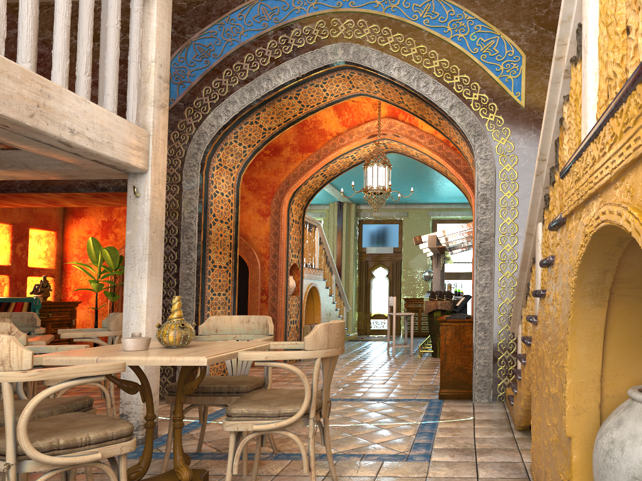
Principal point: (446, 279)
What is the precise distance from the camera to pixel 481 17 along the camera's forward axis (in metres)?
6.96

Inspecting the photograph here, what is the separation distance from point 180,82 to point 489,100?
4.10 meters

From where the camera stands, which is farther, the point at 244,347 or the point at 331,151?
the point at 331,151

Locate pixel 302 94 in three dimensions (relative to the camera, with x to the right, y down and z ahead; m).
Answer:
(-2.09, -2.56, 7.41)

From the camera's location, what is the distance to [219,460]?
434cm

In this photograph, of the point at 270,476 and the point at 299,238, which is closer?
the point at 270,476

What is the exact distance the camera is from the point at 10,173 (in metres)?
4.86

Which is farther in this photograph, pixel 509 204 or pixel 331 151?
pixel 331 151

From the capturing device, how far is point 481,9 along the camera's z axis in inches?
274

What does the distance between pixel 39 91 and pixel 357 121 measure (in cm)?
675

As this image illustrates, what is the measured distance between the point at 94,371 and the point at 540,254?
9.80 ft

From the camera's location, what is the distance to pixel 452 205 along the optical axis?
58.6 ft

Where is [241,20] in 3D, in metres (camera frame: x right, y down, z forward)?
(-2.81, -3.42, 7.07)

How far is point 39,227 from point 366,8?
24.4 ft

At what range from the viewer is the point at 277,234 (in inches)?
401

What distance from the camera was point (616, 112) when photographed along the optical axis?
172cm

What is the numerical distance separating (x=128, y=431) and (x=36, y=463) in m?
0.39

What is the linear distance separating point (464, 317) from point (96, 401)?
4.77 meters

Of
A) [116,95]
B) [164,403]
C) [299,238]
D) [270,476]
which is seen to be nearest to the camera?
[270,476]

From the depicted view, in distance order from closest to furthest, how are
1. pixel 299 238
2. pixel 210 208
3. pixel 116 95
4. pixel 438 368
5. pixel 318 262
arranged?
1. pixel 116 95
2. pixel 210 208
3. pixel 438 368
4. pixel 299 238
5. pixel 318 262

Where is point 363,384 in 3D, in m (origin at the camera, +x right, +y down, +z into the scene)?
(-1.26, 1.60, 8.04)

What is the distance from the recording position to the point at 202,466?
420 cm

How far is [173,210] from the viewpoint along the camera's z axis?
7.01m
